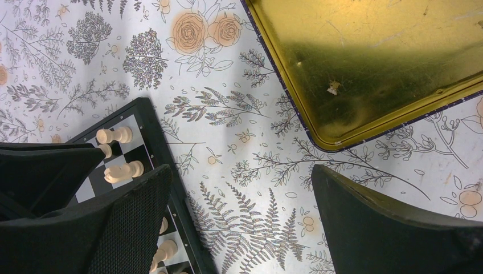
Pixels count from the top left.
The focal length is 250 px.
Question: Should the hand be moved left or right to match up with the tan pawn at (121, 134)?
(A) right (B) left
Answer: B

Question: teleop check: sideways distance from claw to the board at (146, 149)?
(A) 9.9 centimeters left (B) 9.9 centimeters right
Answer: A

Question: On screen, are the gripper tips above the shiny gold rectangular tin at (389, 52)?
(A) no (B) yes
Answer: A

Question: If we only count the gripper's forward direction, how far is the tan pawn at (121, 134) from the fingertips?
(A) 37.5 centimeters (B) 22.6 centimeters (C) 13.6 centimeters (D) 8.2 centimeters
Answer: D

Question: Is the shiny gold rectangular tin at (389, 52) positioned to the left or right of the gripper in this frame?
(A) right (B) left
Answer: A

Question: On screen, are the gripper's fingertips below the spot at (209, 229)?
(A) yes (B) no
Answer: B

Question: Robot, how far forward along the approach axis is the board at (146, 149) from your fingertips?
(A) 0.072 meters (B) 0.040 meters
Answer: A

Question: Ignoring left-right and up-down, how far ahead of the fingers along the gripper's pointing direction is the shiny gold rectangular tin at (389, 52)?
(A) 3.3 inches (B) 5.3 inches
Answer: A

